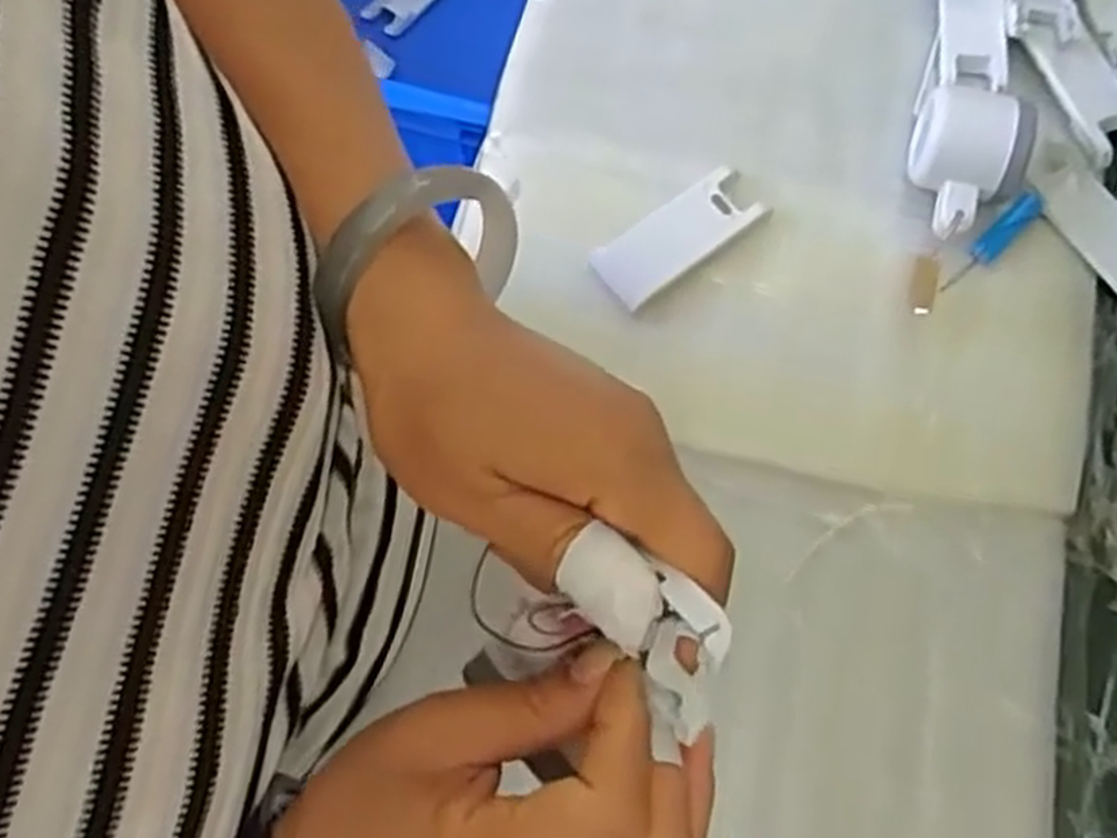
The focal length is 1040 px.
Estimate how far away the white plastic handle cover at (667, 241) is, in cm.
58.0
